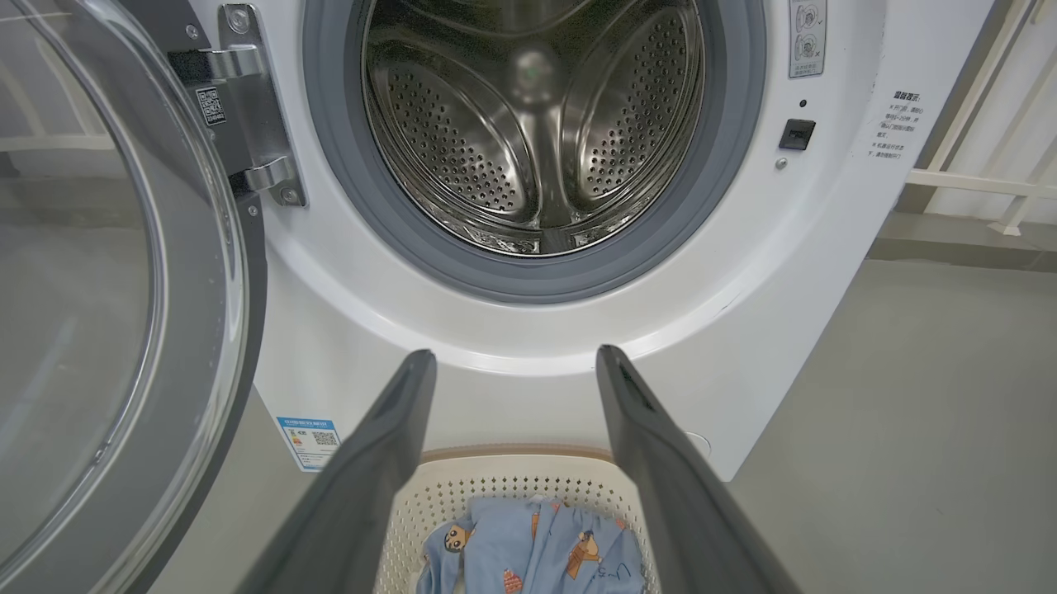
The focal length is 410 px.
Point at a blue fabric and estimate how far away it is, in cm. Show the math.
Position in the image: (578, 558)
Edge pixels: (424, 546), (637, 546)
Apparent size = 637 − 424 = 213 px
Real size ≈ 21.4 cm
Distance = focal length × real size / apparent size = 410 × 21.4 / 213 = 41.2 cm
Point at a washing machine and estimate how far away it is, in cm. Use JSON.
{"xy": [332, 184], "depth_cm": 31.8}
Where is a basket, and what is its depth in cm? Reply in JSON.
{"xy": [578, 479], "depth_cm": 45.2}
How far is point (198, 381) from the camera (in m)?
0.188
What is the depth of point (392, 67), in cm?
56.1
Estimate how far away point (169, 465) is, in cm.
17.0
